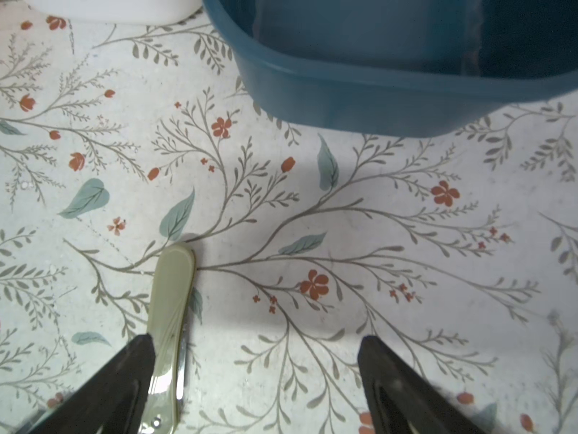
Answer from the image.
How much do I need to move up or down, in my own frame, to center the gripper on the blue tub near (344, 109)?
Go 7.7 centimetres up.
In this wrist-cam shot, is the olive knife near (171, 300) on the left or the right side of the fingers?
It's left for the olive knife near (171, 300).
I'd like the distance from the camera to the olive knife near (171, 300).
The olive knife near (171, 300) sits about 14.5 centimetres away.
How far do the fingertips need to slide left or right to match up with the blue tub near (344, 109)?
Looks like 4.2 centimetres right.
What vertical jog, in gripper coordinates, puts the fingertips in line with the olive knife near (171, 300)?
The up/down offset of the olive knife near (171, 300) from the tool axis, in the gripper's own frame, is 2.1 centimetres down.
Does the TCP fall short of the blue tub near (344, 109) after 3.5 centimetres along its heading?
Yes.
